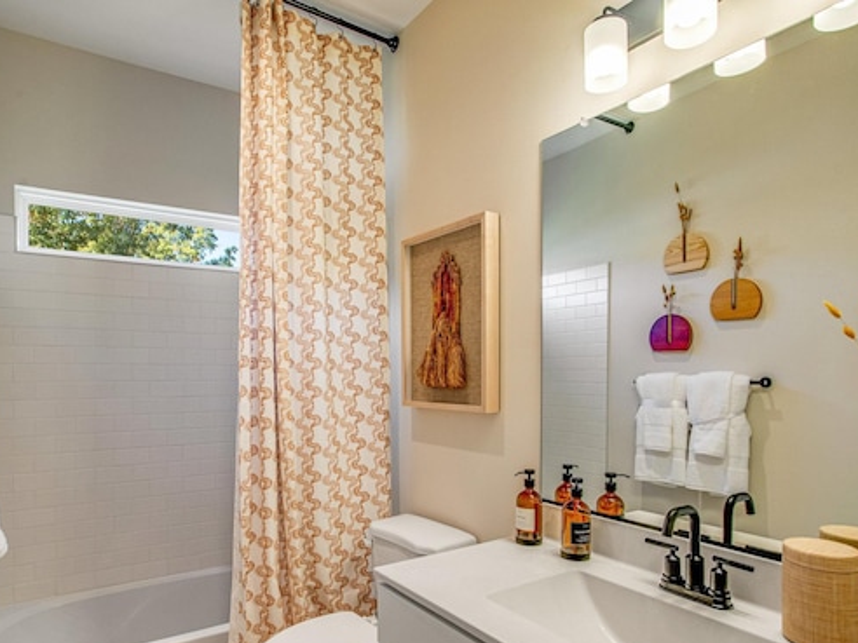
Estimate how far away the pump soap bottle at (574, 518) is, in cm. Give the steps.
Edge pixels: (576, 477), (575, 560)
Real span ≈ 21.8 cm
Span in the image = √((576 - 575)² + (560 - 477)²) = 83 px
Focal length ≈ 530 px
Depth = focal length · real span / span in the image = 530 · 21.8 / 83 = 139.2 cm
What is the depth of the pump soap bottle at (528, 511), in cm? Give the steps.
Edge pixels: (528, 468), (528, 545)
Real span ≈ 22.2 cm
Span in the image = 545 - 468 = 77 px
Depth = focal length · real span / span in the image = 530 · 22.2 / 77 = 152.8 cm
